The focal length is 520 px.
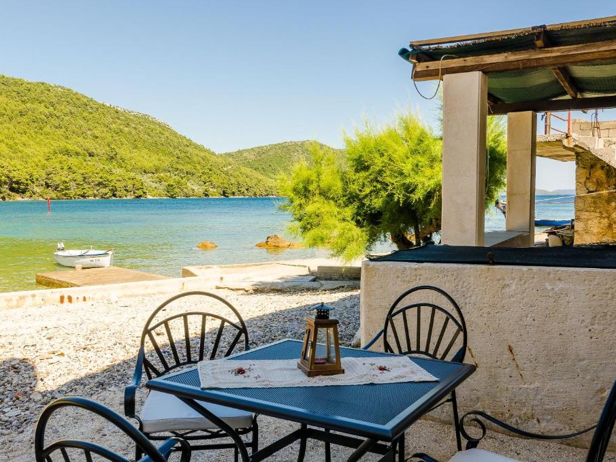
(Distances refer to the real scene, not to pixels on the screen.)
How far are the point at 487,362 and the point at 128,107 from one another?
7974 centimetres

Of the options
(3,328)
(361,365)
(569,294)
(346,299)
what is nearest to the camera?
(361,365)

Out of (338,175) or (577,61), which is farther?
(338,175)

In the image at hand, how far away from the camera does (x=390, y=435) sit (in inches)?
47.4

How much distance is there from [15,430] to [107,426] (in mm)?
609

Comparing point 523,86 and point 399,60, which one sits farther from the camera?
point 523,86

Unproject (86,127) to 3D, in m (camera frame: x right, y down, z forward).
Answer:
(-27.82, -13.01, 65.17)

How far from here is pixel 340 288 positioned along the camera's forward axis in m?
8.63

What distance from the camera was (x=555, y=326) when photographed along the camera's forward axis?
2482 mm

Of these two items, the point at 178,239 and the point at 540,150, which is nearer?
the point at 540,150

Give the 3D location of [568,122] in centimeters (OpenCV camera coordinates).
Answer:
(388, -162, 785)

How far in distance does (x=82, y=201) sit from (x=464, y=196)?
70.4 m

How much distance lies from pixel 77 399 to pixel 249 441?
5.89ft

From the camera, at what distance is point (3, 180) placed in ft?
182

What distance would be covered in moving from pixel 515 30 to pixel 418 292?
2258 millimetres

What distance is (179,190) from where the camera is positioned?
7000 cm

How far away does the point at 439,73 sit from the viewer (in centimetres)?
422

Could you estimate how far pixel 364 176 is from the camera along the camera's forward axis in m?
8.51

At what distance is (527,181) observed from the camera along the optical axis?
6616 millimetres

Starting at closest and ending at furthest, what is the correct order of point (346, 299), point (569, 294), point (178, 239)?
point (569, 294)
point (346, 299)
point (178, 239)

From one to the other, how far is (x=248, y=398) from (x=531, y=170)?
19.9 feet

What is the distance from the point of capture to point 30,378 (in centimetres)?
387

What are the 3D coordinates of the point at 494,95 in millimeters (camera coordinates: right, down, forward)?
(2222, -1614, 6270)
